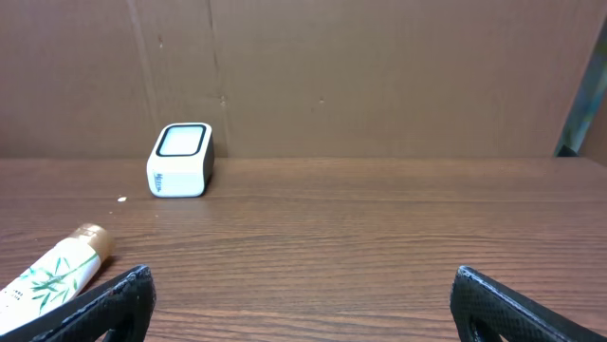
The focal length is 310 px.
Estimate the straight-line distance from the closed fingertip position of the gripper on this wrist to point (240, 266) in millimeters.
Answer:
283

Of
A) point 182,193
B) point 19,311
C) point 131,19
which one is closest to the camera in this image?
point 19,311

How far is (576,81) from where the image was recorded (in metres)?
0.566

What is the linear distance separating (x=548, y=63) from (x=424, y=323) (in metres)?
0.546

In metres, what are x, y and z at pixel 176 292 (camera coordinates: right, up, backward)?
(-0.131, -0.129, -0.324)

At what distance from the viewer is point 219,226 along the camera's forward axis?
42.9cm

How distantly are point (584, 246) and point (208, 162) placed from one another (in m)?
0.541

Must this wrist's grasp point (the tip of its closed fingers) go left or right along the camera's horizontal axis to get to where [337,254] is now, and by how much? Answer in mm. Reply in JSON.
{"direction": "right", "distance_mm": 44}

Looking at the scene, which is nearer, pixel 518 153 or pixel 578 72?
pixel 578 72

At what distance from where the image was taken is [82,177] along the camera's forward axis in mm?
578

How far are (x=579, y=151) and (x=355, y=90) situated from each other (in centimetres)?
48.5

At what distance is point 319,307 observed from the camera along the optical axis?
0.303 m

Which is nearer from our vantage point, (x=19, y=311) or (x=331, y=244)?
(x=19, y=311)

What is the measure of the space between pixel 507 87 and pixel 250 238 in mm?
546

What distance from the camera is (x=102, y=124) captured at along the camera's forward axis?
0.637 meters

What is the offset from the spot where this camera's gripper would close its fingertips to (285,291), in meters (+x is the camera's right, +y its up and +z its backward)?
(-0.015, -0.092, -0.228)

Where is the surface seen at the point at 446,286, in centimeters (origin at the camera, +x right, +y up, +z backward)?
(15.4, -12.4, -32.4)

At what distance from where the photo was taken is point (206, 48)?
1.854ft

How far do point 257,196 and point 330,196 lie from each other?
0.391 feet

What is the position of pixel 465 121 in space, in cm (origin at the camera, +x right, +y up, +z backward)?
(32.5, 9.6, -60.6)

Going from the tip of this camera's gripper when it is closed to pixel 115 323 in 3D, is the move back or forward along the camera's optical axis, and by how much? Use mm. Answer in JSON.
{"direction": "back", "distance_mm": 18}

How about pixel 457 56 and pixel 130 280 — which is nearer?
pixel 130 280

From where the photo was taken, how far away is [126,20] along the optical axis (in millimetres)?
549

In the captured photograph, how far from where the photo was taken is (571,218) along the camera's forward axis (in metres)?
0.431

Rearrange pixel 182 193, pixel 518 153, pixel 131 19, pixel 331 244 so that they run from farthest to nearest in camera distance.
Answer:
1. pixel 518 153
2. pixel 131 19
3. pixel 182 193
4. pixel 331 244

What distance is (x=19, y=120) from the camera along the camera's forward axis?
2.102 ft

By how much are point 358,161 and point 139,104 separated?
45.5cm
